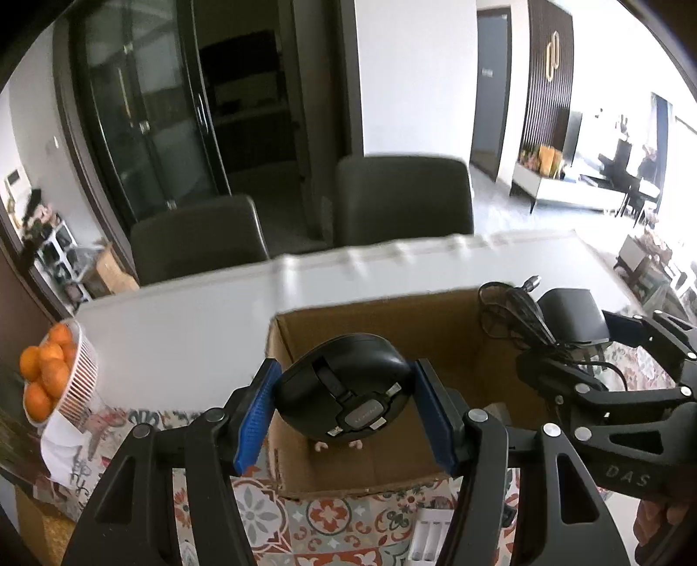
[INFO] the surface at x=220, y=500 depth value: 41 millimetres
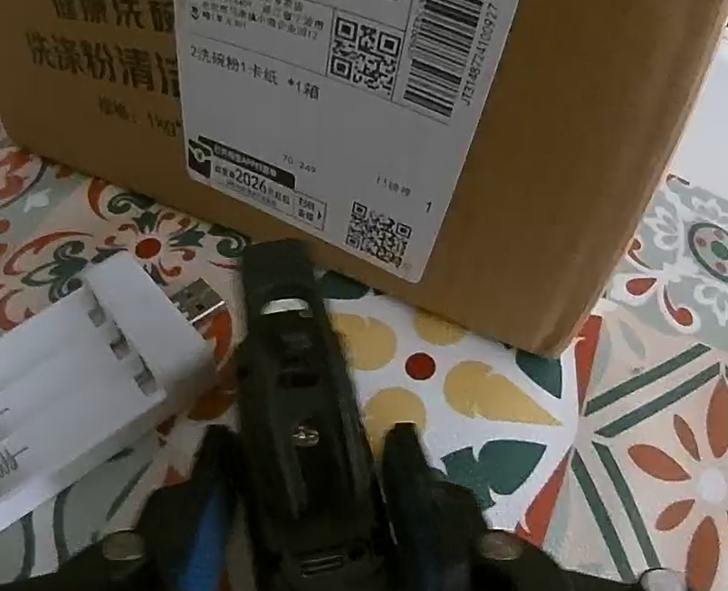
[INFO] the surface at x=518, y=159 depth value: 106 millimetres
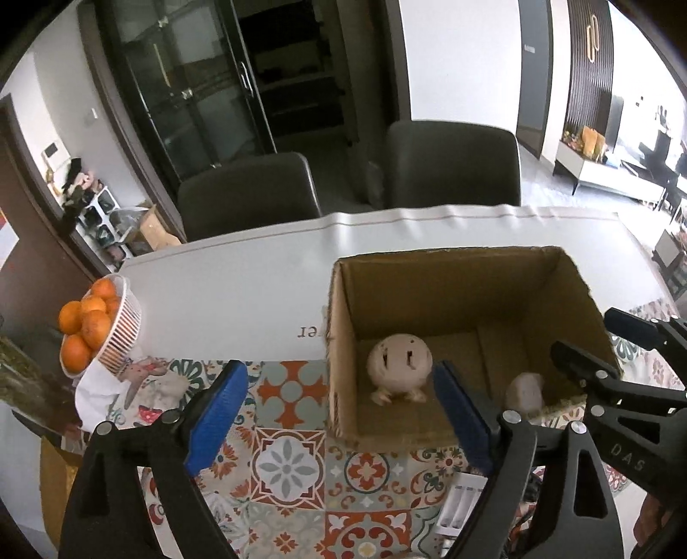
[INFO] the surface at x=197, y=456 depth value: 60 millimetres
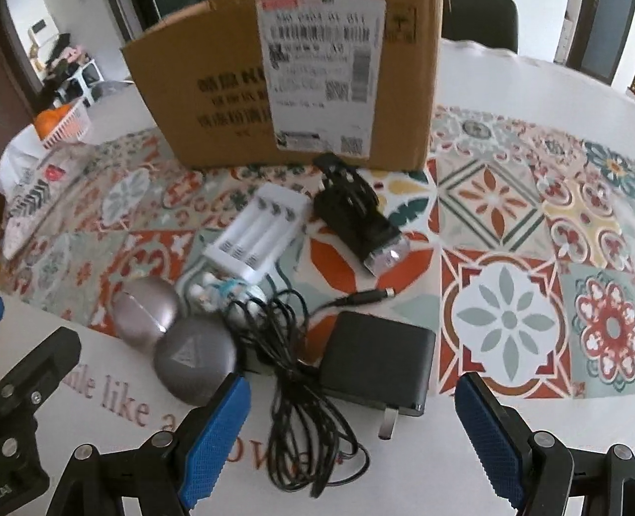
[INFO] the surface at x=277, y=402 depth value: 146 millimetres
